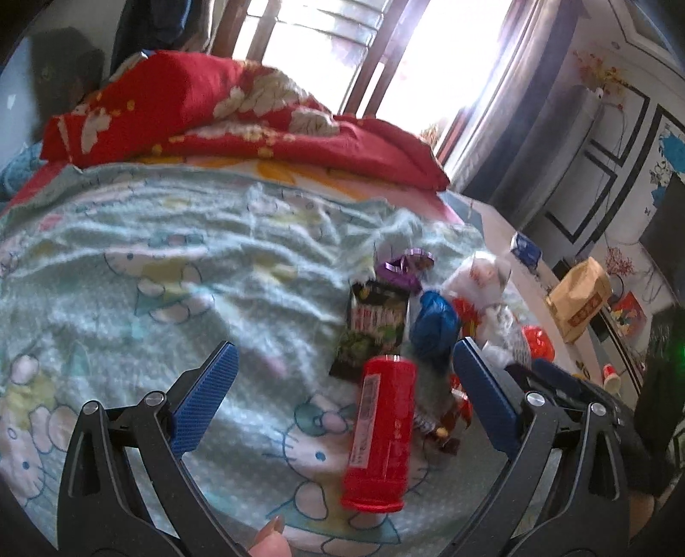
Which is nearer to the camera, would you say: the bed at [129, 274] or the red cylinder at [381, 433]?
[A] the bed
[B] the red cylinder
B

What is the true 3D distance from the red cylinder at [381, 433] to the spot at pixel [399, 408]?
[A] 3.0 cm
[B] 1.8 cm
B

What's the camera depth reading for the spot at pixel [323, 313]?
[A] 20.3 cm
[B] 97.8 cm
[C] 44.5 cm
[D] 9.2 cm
A

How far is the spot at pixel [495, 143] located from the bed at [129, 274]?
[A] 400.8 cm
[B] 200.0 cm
B

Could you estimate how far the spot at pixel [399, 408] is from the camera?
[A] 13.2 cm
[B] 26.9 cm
A

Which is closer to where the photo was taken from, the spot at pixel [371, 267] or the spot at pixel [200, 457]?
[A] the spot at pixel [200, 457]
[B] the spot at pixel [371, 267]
A

